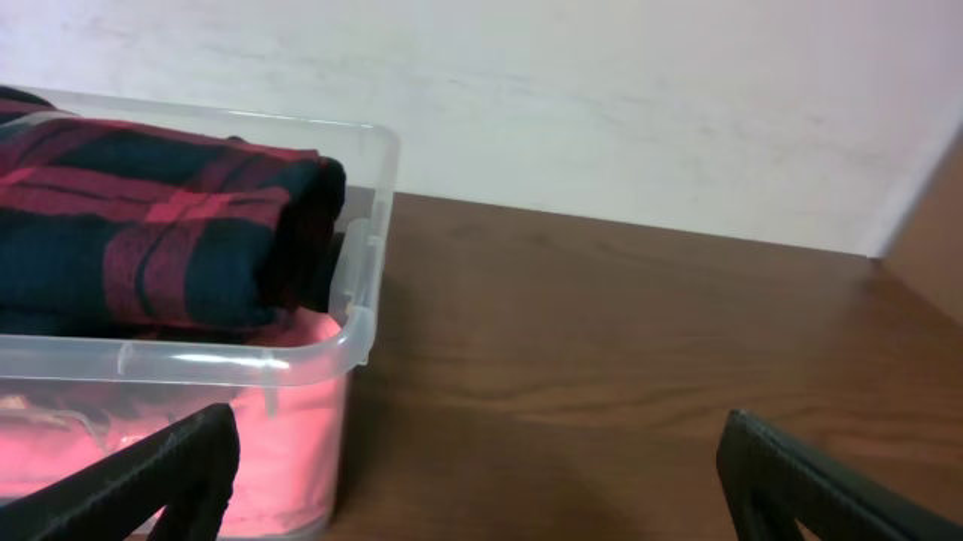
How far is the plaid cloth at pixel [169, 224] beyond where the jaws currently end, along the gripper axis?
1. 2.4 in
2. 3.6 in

2

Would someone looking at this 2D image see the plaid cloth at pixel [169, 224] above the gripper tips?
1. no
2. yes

2

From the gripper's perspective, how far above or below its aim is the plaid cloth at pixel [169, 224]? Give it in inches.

0.5 in up

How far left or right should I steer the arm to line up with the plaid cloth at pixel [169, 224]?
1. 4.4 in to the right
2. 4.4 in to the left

2

